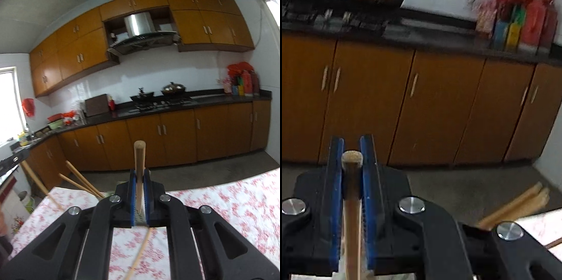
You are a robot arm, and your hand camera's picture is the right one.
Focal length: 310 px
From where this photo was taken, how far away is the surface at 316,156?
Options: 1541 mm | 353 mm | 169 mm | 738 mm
1541 mm

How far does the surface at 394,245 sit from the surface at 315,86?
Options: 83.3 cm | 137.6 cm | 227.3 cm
137.6 cm

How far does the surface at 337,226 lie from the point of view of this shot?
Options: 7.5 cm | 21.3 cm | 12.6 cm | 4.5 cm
7.5 cm

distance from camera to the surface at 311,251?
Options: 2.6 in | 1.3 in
2.6 in

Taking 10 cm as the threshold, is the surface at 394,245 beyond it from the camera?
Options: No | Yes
No

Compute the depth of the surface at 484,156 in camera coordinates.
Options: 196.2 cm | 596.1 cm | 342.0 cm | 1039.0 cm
196.2 cm

